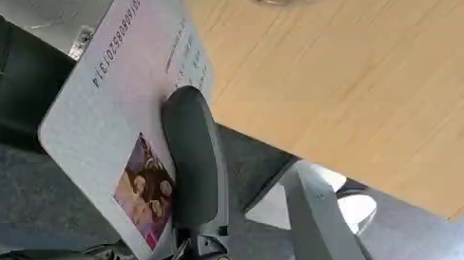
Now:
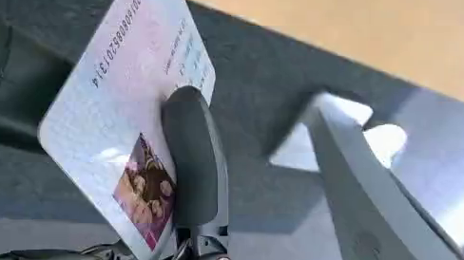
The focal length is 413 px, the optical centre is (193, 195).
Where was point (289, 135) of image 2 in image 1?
[267, 192]
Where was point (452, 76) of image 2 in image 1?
[407, 185]
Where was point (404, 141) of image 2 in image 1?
[374, 211]
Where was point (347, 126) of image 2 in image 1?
[322, 191]
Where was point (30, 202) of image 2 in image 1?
[3, 226]
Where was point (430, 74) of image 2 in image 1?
[387, 182]
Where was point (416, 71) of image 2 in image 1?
[376, 179]
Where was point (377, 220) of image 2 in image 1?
out of view
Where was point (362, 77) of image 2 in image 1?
hidden
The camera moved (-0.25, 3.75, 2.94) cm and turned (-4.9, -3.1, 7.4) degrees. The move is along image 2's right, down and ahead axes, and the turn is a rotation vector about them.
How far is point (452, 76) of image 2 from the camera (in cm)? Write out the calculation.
Same point in image 1: (407, 185)
Lens distortion: small
Corrected for the turn = (407, 185) rotated by (4.9, 3.1, -7.4) degrees = (433, 119)
Shift in y = 119 - 76 = 43 px
Pixels from centre = 119 - 195 = -76 px
Depth = (focal length * move down - pixels from centre * move ahead) / shift = (413 * 3.75 - (-76) * 2.94) / 43 = (1548.75 - (-223.44)) / 43 = 1772.19 / 43 = 41.2 cm
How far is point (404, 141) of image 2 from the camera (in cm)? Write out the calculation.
Same point in image 1: (374, 211)
Lens distortion: small
Corrected for the turn = (374, 211) rotated by (4.9, 3.1, -7.4) degrees = (400, 150)
Shift in y = 150 - 141 = 9 px, too small to triangulate
Depth by eye ~ 181.4 cm
